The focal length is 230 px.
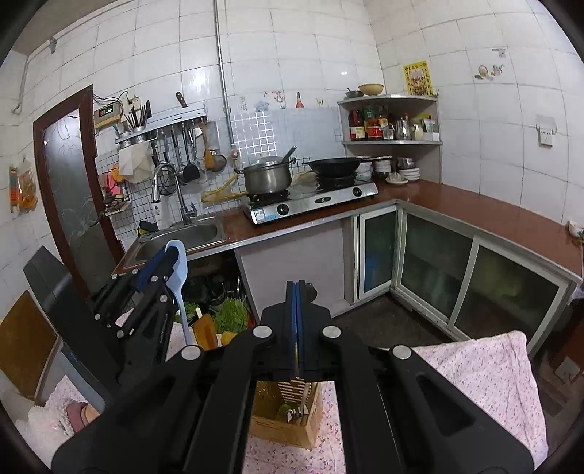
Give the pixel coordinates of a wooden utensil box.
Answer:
(288, 415)

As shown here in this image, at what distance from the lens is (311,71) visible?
1299 mm

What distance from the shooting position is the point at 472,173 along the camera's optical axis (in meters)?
1.079

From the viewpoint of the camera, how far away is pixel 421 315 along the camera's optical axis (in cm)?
123.6

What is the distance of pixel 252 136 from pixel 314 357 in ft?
4.701

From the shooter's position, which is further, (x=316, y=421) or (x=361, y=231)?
(x=361, y=231)

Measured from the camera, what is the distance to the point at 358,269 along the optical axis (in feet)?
4.021

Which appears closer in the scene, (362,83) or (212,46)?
(212,46)

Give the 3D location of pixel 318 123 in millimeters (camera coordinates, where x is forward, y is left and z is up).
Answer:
(1452, -189, 769)

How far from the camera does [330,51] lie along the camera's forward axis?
1278 millimetres

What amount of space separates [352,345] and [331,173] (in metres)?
1.216

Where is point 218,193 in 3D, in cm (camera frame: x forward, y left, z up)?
(133.2, 44.9, 24.4)

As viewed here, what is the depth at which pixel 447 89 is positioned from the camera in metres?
1.002

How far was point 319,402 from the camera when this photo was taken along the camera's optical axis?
0.762 feet

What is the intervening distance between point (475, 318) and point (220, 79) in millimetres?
1966

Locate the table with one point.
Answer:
(485, 368)

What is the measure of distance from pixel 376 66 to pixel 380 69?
0.048 metres

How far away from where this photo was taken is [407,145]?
1.512 meters

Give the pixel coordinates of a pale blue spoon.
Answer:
(179, 277)

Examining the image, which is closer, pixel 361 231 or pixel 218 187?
pixel 361 231
